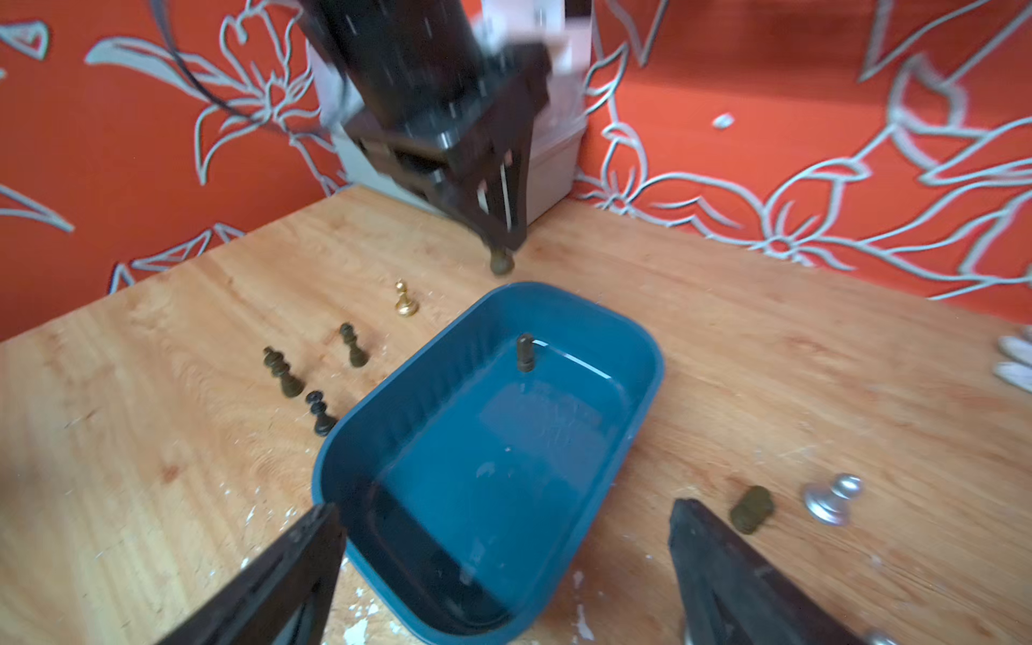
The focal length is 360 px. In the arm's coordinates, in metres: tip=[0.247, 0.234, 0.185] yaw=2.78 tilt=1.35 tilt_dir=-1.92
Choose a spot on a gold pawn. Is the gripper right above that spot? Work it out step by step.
Gold pawn: at (406, 299)
Going straight down, the gripper lands at: (515, 633)
Gap right in the picture ≈ -0.126 m
Gap up in the picture ≈ 0.298 m
Picture right, in the arm's axes = (cos(yaw), sin(yaw)) = (cos(2.78), sin(2.78)) = (-0.935, 0.354)
Picture up, in the arm's axes = (-sin(yaw), cos(yaw)) = (-0.354, -0.935)
Move = gap right * picture right + gap up * picture up = -0.126 * (-0.935, 0.354) + 0.298 * (-0.354, -0.935) = (0.012, -0.323) m
Target = tip + move = (0.247, 0.234) + (0.012, -0.323) = (0.259, -0.089) m
Distance to move = sqrt(0.012^2 + (-0.323)^2) = 0.323 m
Lined up (within 0.02 m)? 0.323 >= 0.02, so no
